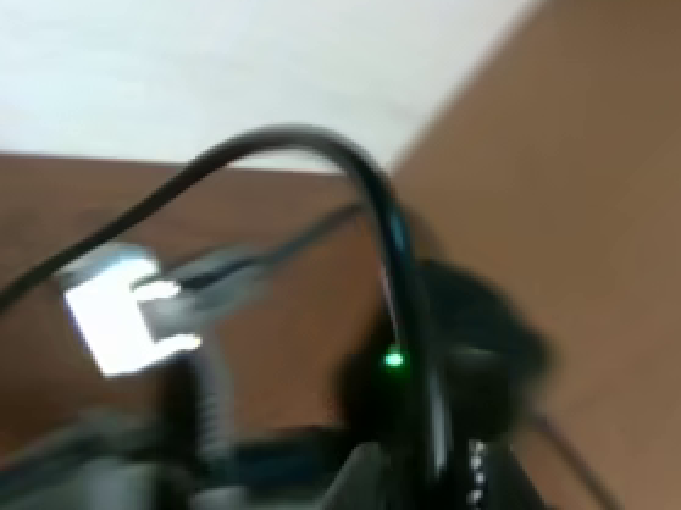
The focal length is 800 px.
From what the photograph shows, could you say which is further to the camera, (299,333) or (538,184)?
(538,184)

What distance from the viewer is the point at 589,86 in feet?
2.941

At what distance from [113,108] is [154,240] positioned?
13.3cm

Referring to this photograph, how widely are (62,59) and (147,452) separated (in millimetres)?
512

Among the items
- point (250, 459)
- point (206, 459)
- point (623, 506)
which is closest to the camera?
point (206, 459)

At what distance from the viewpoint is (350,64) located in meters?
0.882

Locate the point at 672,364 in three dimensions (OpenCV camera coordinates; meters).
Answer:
(0.369, 0.123, 0.850)

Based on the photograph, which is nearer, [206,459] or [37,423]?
[206,459]

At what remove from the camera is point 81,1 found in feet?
2.142

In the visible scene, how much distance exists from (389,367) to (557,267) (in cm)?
72.0

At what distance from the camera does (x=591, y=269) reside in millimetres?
915

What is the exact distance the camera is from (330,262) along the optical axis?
3.132 ft

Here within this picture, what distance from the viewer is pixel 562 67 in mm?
920

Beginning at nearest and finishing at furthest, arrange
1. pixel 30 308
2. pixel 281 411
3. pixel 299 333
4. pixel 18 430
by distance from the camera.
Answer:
1. pixel 18 430
2. pixel 30 308
3. pixel 281 411
4. pixel 299 333

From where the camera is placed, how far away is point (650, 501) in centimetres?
88.4

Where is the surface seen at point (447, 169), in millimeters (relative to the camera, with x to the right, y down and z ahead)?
(148, -116, 1065)

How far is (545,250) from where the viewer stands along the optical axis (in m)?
0.960

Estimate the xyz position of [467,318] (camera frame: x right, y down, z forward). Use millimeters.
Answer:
(47, 23, 291)

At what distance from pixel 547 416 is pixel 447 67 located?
45.2cm

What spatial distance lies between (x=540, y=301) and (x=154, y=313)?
0.771m

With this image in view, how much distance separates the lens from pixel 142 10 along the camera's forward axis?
0.689 meters

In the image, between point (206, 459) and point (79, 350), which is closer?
point (206, 459)

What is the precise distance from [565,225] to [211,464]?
2.441 ft
